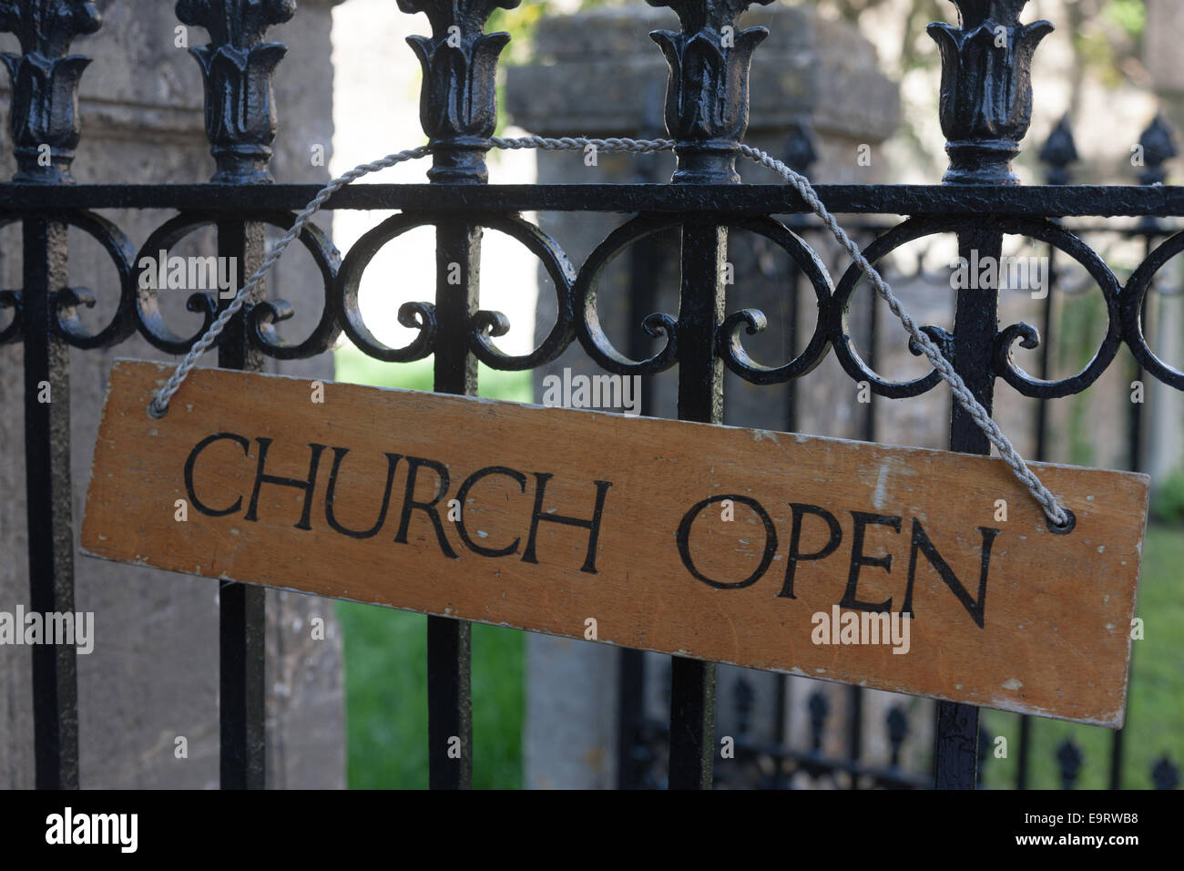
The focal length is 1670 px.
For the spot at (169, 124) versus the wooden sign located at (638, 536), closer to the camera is the wooden sign located at (638, 536).
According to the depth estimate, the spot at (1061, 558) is 0.902 m from the camera.
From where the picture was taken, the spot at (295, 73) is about 1.334 m away.
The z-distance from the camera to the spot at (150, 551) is 1.027 m.
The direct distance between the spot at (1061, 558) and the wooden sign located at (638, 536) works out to 0.232 m.
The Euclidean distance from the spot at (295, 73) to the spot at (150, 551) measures 0.474 m.
